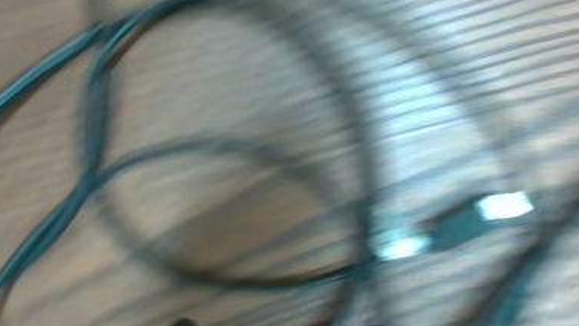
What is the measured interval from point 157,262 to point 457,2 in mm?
137

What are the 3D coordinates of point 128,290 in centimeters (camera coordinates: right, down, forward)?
(-5.8, 4.6, 17.6)

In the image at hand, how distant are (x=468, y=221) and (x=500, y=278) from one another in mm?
22

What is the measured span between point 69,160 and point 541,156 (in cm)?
16.3

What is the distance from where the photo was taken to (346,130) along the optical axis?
0.555 ft

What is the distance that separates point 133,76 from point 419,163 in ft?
0.34

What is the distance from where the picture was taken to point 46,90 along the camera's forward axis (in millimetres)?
178

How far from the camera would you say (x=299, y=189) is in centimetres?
17.1

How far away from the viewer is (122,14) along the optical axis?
0.18 m

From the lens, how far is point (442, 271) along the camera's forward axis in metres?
0.17

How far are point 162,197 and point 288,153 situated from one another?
4.7 centimetres

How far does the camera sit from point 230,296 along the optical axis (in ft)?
0.57

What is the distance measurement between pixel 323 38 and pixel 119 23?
0.238 ft

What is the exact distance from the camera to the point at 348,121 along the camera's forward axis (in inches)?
6.66

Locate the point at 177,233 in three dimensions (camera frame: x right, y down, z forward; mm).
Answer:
(-40, 25, 174)

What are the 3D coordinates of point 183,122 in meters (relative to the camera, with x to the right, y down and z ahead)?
(-0.037, -0.014, 0.174)

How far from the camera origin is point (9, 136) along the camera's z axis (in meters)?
0.18

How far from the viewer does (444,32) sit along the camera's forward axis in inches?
6.56
